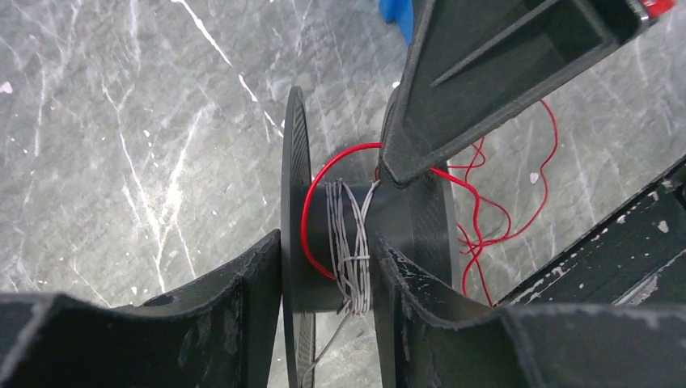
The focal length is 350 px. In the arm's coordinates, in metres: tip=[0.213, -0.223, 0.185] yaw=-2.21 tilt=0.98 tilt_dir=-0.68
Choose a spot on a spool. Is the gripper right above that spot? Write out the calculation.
Spool: at (404, 221)
Spot straight below the gripper: (327, 235)
Gap right in the picture ≈ 0.042 m
Gap up in the picture ≈ 0.007 m
Picture right, in the arm's axes = (cos(yaw), sin(yaw)) = (cos(-2.21), sin(-2.21)) = (-0.597, -0.803)
Picture up, in the arm's axes = (-sin(yaw), cos(yaw)) = (0.803, -0.597)
Move = gap right * picture right + gap up * picture up = 0.042 * (-0.597, -0.803) + 0.007 * (0.803, -0.597) = (-0.019, -0.038) m
Target = tip + move = (0.213, -0.223) + (-0.019, -0.038) = (0.194, -0.261) m
Length of the move = sqrt((-0.019)^2 + (-0.038)^2) = 0.042 m
Lined up (within 0.02 m)? 0.042 >= 0.02, so no
